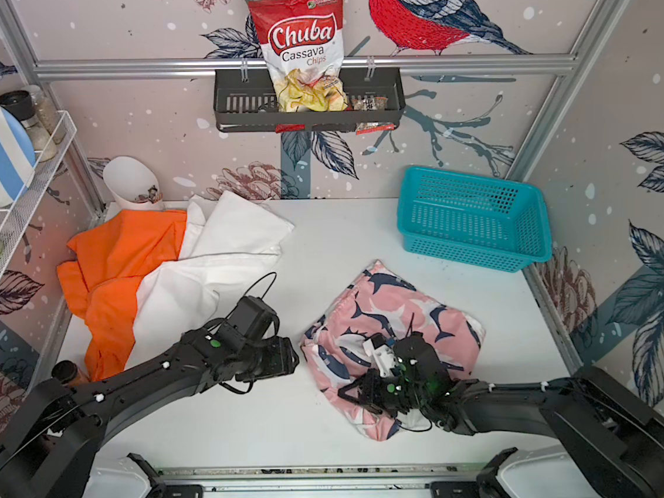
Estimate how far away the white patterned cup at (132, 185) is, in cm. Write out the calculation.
Opposite edges: (117, 201), (148, 169)
Real span ≈ 12.1 cm
Span in pixels = √((148 − 117)² + (201 − 169)²) = 45 px
Focal length ≈ 430 px
Depth = focal length × real span / span in pixels = 430 × 12.1 / 45 = 115.6 cm
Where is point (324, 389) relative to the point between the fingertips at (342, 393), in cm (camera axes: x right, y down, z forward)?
-3.7, -0.6, 0.3
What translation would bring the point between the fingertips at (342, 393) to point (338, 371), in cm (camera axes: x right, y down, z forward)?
-1.1, -5.4, -2.9
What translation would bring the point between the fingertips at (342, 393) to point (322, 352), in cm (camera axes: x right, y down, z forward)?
-4.2, -9.0, -2.8
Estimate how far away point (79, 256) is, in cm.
108.9
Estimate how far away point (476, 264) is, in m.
1.069
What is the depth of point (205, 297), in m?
1.027
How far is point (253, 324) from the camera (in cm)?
67.3
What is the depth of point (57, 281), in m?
1.046
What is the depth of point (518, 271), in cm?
106.9
